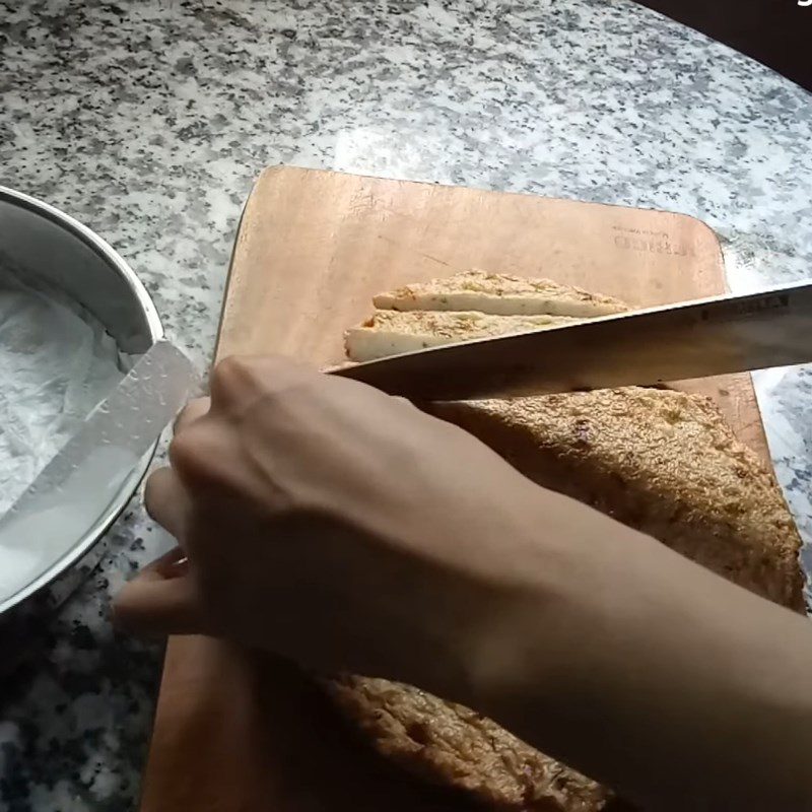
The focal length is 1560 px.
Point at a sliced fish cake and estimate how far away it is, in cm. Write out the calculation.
Location: (498, 295)
Edge pixels: (379, 293), (626, 306)
Apparent size = sqrt((626 - 379)^2 + (306 - 293)^2) = 247 px
Actual size: about 10.5 cm
Distance = focal length * actual size / apparent size = 1560 * 10.5 / 247 = 66.3 cm
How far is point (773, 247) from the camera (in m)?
0.799
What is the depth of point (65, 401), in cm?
64.7
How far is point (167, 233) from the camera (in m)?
0.735
